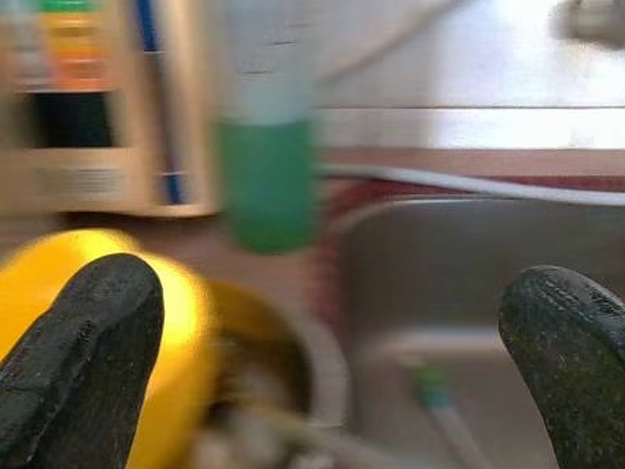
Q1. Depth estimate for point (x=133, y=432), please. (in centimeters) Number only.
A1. 8.8

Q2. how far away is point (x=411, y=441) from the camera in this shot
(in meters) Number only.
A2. 0.397

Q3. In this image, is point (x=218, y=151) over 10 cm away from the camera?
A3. yes

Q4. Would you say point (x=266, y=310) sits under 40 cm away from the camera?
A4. yes

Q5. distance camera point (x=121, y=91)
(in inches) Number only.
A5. 11.6

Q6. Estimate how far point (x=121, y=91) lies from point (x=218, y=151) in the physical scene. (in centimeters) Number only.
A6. 6.0

